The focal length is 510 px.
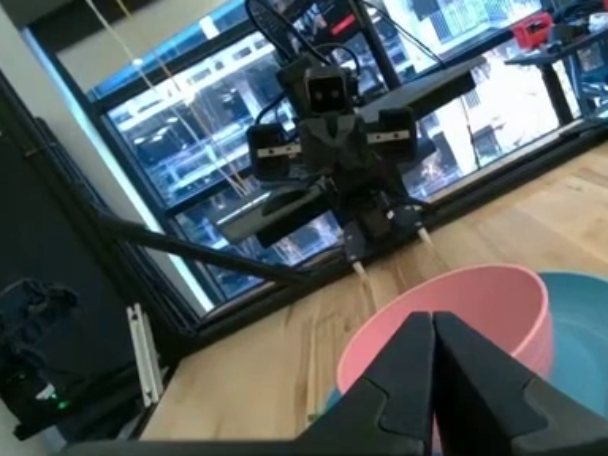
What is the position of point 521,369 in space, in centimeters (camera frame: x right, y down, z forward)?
(3.3, 2.1, 7.3)

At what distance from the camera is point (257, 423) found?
513 mm

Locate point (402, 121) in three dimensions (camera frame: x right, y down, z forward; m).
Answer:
(0.115, -0.123, 0.587)

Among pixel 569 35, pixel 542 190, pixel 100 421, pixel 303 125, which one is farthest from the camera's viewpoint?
pixel 569 35

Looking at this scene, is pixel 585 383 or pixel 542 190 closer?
pixel 585 383

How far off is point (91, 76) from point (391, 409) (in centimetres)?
359.9

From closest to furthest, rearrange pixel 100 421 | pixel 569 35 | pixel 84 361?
pixel 100 421 → pixel 84 361 → pixel 569 35

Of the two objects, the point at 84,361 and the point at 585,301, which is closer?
the point at 585,301

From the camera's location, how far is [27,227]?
8.667 ft

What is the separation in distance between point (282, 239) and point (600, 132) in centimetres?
62.6

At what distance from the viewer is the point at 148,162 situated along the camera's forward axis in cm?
347.6

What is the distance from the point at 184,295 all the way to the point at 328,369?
40.9cm

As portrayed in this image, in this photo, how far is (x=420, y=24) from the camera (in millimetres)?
3379

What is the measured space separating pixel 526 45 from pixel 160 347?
2463mm

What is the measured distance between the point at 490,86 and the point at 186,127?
1955mm

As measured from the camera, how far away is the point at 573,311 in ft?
1.234

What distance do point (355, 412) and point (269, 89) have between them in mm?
3423

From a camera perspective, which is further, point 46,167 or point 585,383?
point 46,167

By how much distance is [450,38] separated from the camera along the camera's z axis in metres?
3.376

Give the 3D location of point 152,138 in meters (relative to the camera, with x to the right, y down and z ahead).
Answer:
(-0.930, -0.560, 3.445)

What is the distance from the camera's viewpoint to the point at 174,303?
821mm

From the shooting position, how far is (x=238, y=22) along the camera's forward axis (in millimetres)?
3288

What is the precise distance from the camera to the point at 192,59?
3.337 metres
